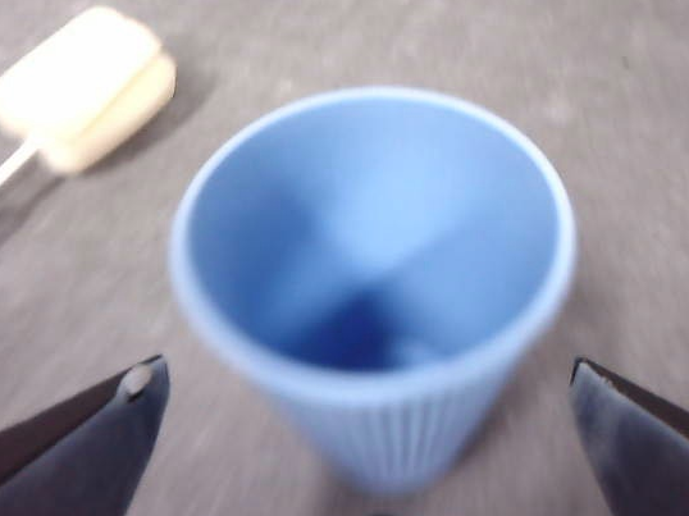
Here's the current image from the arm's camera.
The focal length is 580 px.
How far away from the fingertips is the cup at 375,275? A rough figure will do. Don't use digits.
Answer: Fifty-one millimetres
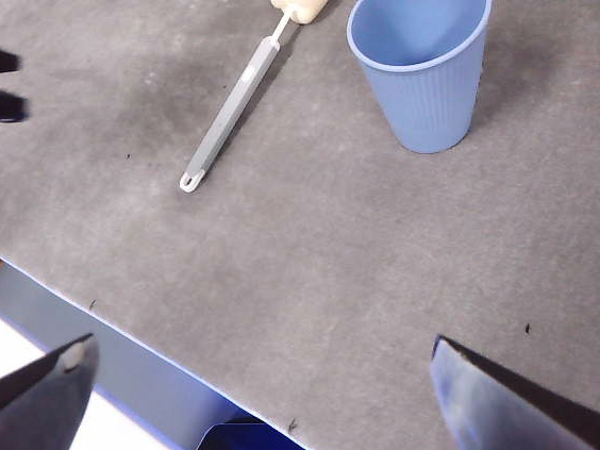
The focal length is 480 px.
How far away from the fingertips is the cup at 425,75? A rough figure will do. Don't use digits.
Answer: Two hundred nine millimetres
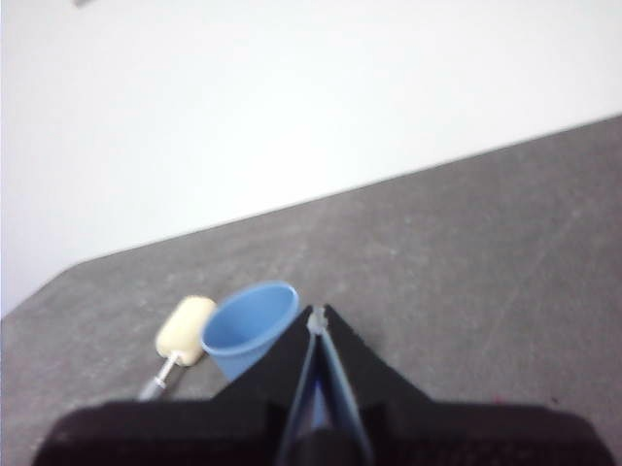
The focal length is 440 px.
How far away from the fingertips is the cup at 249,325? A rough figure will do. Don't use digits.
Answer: Two hundred fifty-nine millimetres
